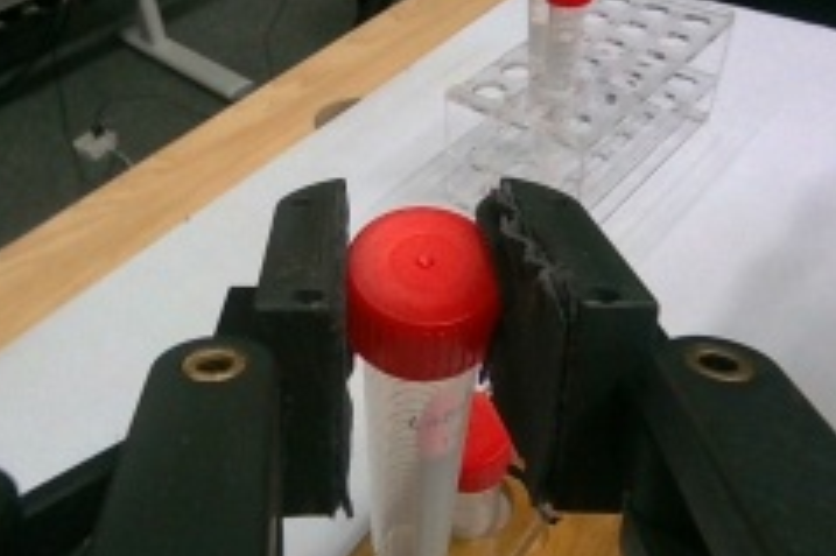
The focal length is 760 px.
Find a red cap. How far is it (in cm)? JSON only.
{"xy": [424, 291], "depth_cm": 8.7}
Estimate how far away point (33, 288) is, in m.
0.441
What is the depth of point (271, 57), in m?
1.816
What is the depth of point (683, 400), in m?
0.065
